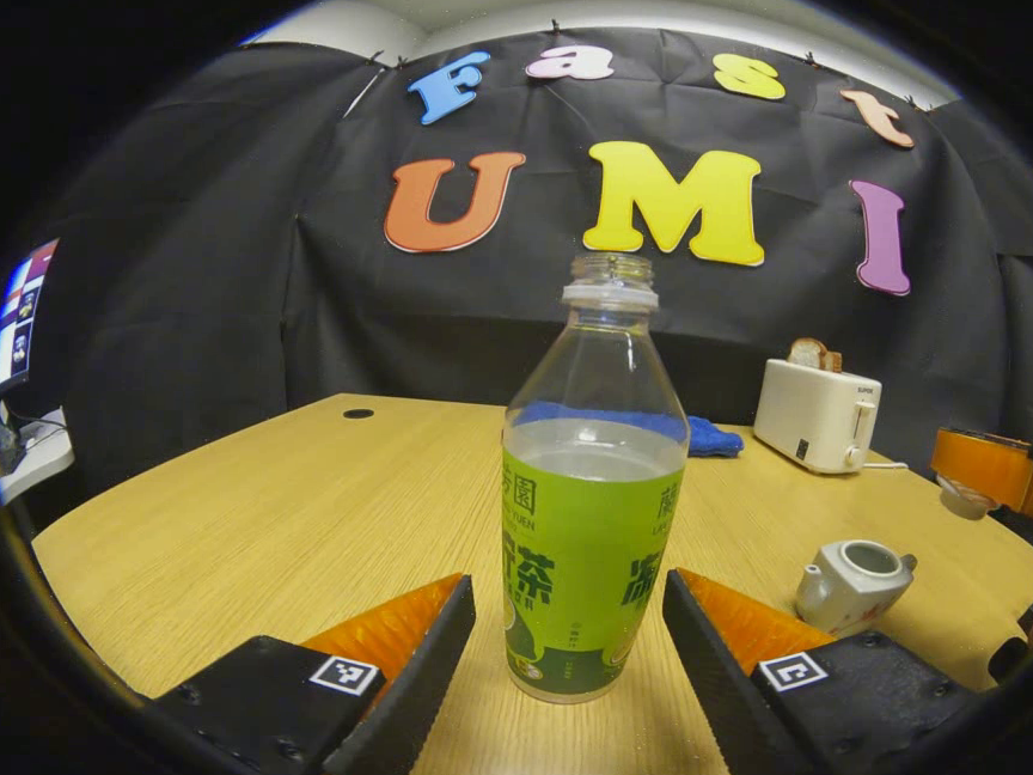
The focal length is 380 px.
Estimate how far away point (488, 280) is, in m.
0.61
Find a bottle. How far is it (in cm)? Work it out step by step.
Location: (594, 427)
Edges: (502, 477), (682, 477)
Apparent size = 682 − 502 = 180 px
True size ≈ 5.3 cm
Distance from the camera = focal length × true size / apparent size = 380 × 5.3 / 180 = 11.2 cm
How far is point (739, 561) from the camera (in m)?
0.24
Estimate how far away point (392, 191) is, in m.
0.59
